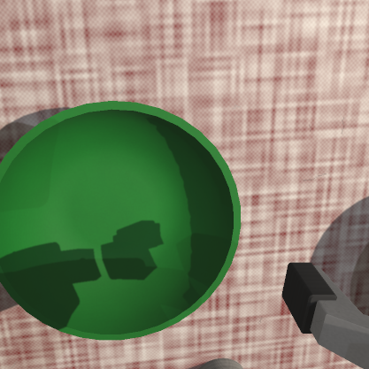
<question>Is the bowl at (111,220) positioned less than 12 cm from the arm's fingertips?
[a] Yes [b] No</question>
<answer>a</answer>
